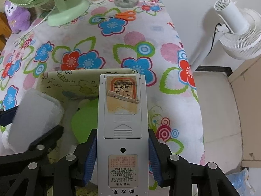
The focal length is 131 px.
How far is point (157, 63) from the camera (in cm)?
27.6
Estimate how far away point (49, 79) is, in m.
0.181
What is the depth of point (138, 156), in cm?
10.0
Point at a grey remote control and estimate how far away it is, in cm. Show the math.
Position in the image: (122, 124)
Edges: (97, 138), (147, 138)
Size in pixels = 147 - 97 = 50 px
Real size ≈ 4.2 cm
Depth = focal length * real size / size in pixels = 131 * 4.2 / 50 = 11.0 cm
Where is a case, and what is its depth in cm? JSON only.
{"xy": [34, 118], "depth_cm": 12.5}
